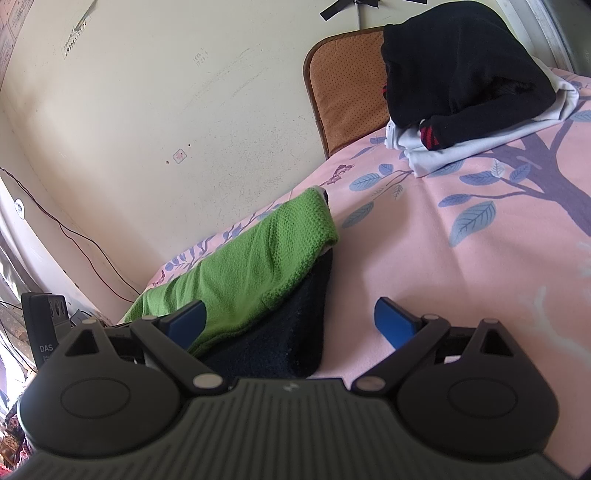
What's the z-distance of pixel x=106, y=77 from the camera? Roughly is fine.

486mm

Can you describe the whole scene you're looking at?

I'm looking over a bed covered with a patterned sheet, with a green cloth lying on dark fabric to the left and a pile of black and white clothing at the back right. Behind the bed is a pale, marked wall with a brown padded panel leaning near it, and some wires hang on the left. My dark gripper fills the bottom of the view.

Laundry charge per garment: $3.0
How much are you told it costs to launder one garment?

$3.0

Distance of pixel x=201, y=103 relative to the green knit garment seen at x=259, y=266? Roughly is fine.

426mm

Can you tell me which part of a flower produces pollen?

The anther, part of the stamen

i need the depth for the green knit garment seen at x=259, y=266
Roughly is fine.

251mm

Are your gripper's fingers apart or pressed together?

They are apart, with a wide gap between them.

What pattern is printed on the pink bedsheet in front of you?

It has a print of tree branches with bluish-purple leaves.

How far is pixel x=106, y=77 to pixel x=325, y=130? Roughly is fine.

559mm

